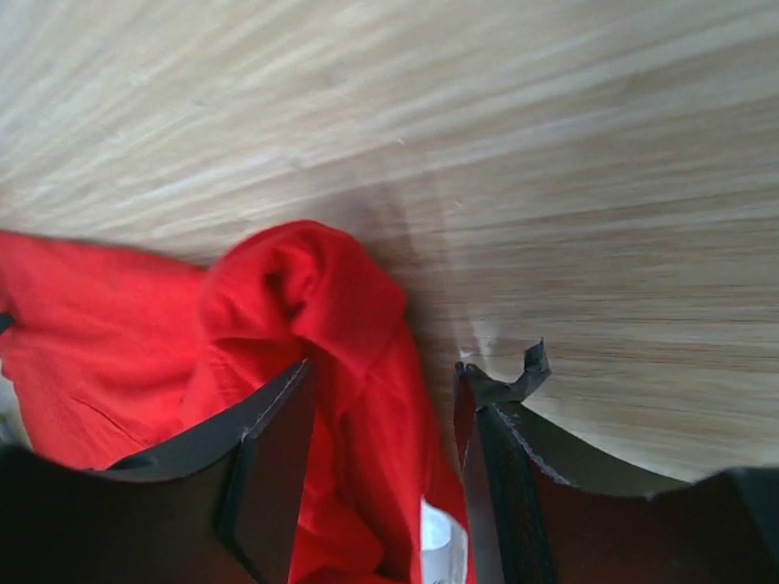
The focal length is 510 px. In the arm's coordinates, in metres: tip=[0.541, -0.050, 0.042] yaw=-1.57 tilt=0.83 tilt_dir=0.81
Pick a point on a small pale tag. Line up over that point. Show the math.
Small pale tag: at (443, 535)
Spot straight below the gripper: (407, 357)
Offset right in the picture ≈ 0.024 m
Offset up in the picture ≈ -0.048 m
Picture right, in the arm's axes = (cos(yaw), sin(yaw)) = (cos(-1.57), sin(-1.57)) = (0.001, -1.000)
Picture up, in the arm's axes = (-sin(yaw), cos(yaw)) = (1.000, 0.001)
Move = offset right × picture right + offset up × picture up = 0.024 × (0.001, -1.000) + (-0.048) × (1.000, 0.001) = (-0.048, -0.024) m
Goal = tip + move = (0.541, -0.050) + (-0.048, -0.024) = (0.493, -0.074) m
Length of the move = √((-0.048)² + (-0.024)²) = 0.054 m
Lined up before moving (within 0.02 m)? 0.054 ≥ 0.02, so no
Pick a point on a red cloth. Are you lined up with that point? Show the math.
Red cloth: at (129, 345)
Spot straight below the gripper: (407, 357)
Offset right in the picture ≈ -0.224 m
Offset up in the picture ≈ -0.061 m (measured parallel to the ground, though from here the point appears above the landing spot)
Picture right, in the arm's axes = (cos(yaw), sin(yaw)) = (cos(-1.57), sin(-1.57)) = (0.001, -1.000)
Picture up, in the arm's axes = (-sin(yaw), cos(yaw)) = (1.000, 0.001)
Move = offset right × picture right + offset up × picture up = -0.224 × (0.001, -1.000) + (-0.061) × (1.000, 0.001) = (-0.061, 0.224) m
Goal = tip + move = (0.541, -0.050) + (-0.061, 0.224) = (0.480, 0.174) m
Length of the move = √((-0.061)² + 0.224²) = 0.232 m
Lined up (within 0.02 m)? 0.232 ≥ 0.02, so no
